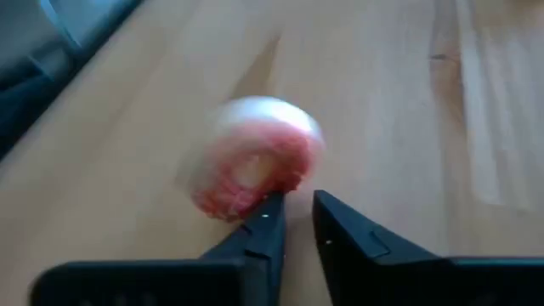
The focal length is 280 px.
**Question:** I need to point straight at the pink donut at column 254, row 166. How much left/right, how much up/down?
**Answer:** Adjust 1.8 cm to the left and 1.9 cm up.

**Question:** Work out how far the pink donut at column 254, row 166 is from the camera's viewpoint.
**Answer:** 9.4 cm or so.

